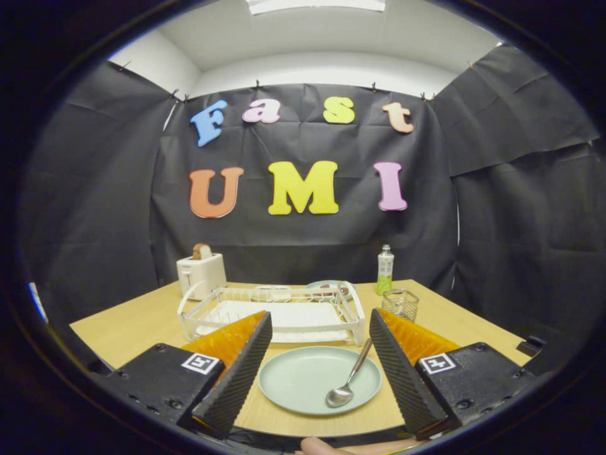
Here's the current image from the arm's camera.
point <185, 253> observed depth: 96.5 centimeters
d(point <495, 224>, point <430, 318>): 65.3 centimeters
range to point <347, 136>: 100.3 centimeters
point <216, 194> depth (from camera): 98.5 centimeters
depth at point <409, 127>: 97.2 centimeters
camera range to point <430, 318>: 43.5 centimeters
